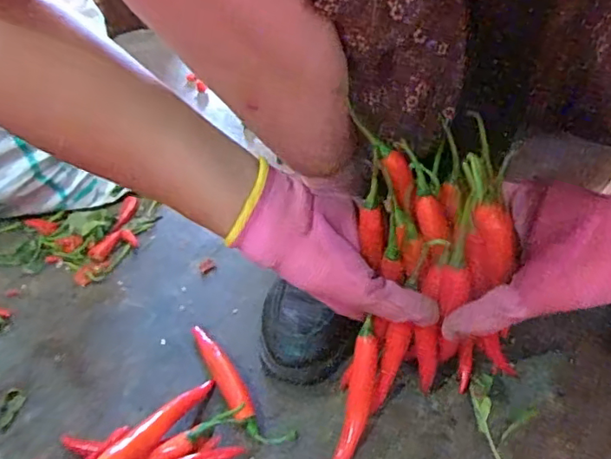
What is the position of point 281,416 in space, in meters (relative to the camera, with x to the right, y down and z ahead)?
(-0.018, 0.146, 0.419)

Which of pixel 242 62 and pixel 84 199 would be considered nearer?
pixel 242 62

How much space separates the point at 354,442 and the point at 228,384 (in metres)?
0.122

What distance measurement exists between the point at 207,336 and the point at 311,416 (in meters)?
0.130

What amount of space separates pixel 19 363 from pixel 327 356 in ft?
0.955

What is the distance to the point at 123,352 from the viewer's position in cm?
50.5

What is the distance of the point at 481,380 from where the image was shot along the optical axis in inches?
16.39

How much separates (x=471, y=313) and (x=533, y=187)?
0.341 ft

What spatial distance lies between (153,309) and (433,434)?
0.963 feet

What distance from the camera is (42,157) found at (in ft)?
2.152

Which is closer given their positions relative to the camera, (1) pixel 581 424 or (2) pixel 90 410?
(1) pixel 581 424

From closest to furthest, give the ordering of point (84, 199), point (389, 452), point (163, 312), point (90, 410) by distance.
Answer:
1. point (389, 452)
2. point (90, 410)
3. point (163, 312)
4. point (84, 199)

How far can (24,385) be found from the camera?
0.496 meters

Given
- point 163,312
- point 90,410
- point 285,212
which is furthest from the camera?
point 163,312

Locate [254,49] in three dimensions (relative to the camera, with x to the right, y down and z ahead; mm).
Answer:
(-31, -110, 348)

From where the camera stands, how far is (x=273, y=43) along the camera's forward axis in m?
0.345

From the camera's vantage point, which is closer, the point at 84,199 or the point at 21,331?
the point at 21,331

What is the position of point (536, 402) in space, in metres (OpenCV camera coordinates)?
(0.178, 0.132, 0.400)

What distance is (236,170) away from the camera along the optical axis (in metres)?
0.349

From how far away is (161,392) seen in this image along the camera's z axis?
1.517 feet

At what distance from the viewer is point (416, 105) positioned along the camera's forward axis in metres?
0.367

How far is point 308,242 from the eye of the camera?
355mm

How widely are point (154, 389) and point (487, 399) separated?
0.273 meters
